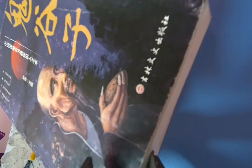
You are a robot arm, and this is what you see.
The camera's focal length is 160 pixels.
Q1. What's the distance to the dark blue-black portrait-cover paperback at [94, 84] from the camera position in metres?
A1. 0.106 metres

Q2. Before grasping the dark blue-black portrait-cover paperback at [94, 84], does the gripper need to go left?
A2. yes

